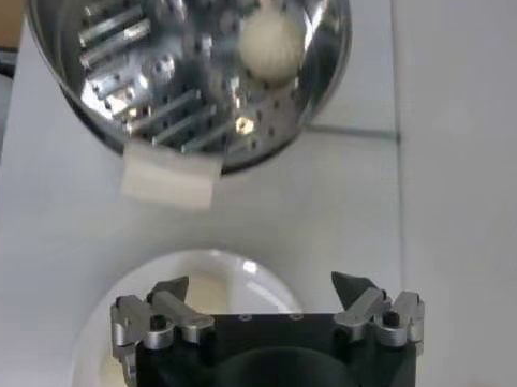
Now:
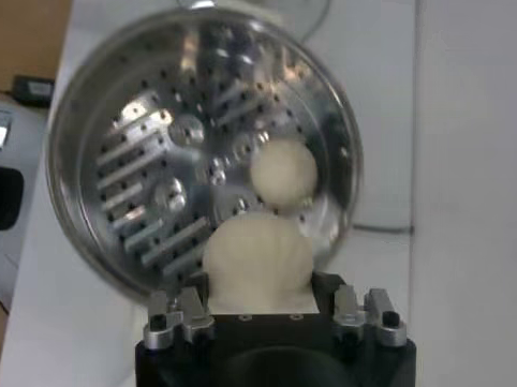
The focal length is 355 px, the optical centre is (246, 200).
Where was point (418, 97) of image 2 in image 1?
[395, 12]
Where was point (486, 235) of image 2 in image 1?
[469, 131]
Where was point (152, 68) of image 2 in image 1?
out of view
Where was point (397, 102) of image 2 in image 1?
[375, 19]
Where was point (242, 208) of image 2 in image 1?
[231, 82]
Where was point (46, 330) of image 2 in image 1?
[29, 242]
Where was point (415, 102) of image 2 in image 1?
[392, 19]
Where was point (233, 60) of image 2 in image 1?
out of view
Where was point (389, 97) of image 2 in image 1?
[367, 14]
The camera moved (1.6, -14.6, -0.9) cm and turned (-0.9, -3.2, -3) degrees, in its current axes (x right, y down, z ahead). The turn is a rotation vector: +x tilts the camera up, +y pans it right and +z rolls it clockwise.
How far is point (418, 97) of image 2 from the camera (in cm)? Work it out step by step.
Match in image 1: (395, 12)
Lens distortion: small
Without the rotation = (395, 12) rotated by (0.9, 3.2, 3) degrees = (431, 9)
Disparity in y = 9 - 97 = -88 px
Pixels from centre = 9 - 200 = -191 px
Depth = (focal length * move down - pixels from centre * move ahead) / disparity = (355 * (-14.6) - (-191) * (-0.9)) / (-88) = (-5183 - 171.9) / (-88) = -5354.9 / (-88) = 60.9 cm
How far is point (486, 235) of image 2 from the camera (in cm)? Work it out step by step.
Match in image 1: (469, 131)
Lens distortion: small
Without the rotation = (469, 131) rotated by (0.9, 3.2, 3) degrees = (502, 135)
Disparity in y = 135 - 235 = -100 px
Pixels from centre = 135 - 200 = -65 px
Depth = (focal length * move down - pixels from centre * move ahead) / disparity = (355 * (-14.6) - (-65) * (-0.9)) / (-100) = (-5183 - 58.5) / (-100) = -5241.5 / (-100) = 52.4 cm
